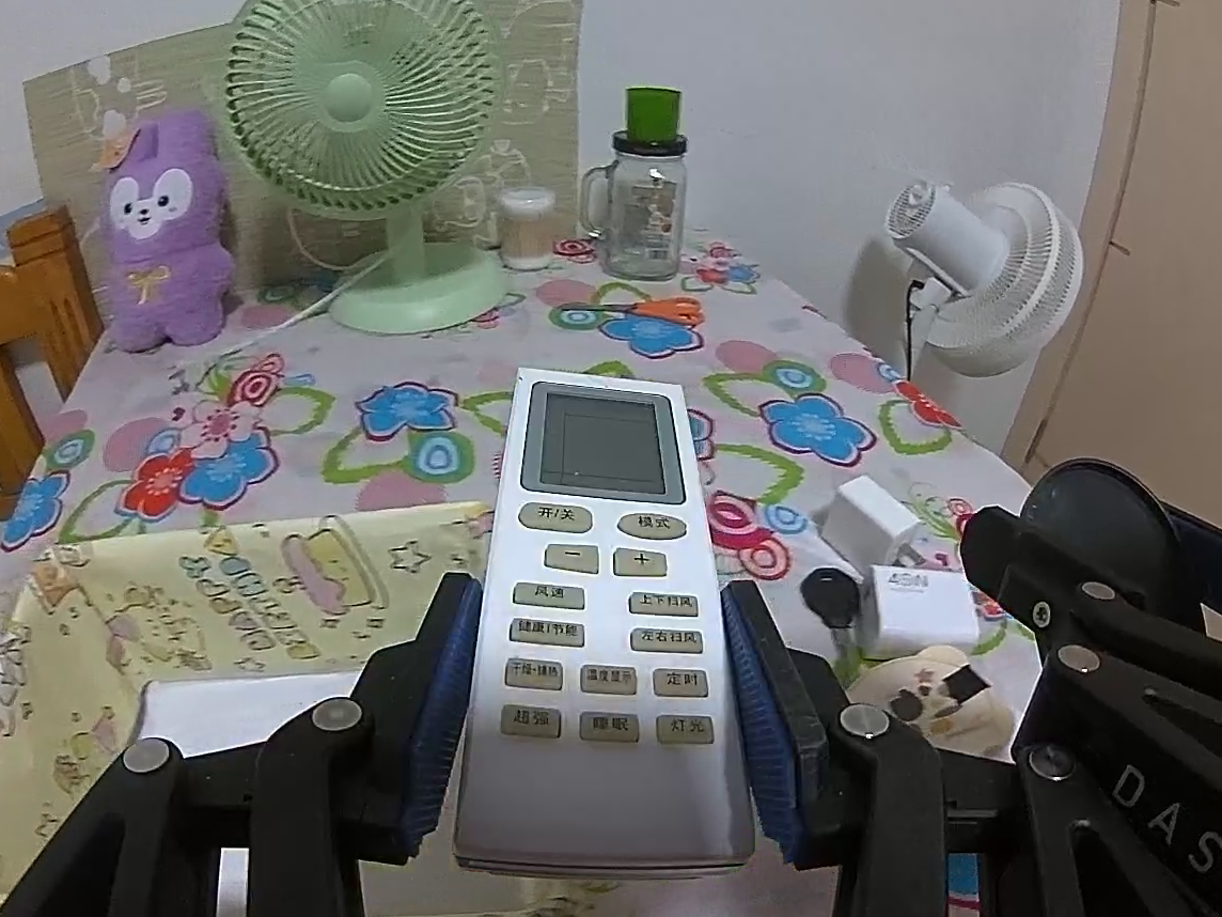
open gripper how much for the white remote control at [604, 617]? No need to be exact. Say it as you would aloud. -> Four centimetres
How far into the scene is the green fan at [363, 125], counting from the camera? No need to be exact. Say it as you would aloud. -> Forty centimetres
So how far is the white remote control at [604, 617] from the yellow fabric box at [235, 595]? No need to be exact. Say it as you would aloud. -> Nineteen centimetres
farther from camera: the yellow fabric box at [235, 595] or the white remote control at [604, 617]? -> The yellow fabric box
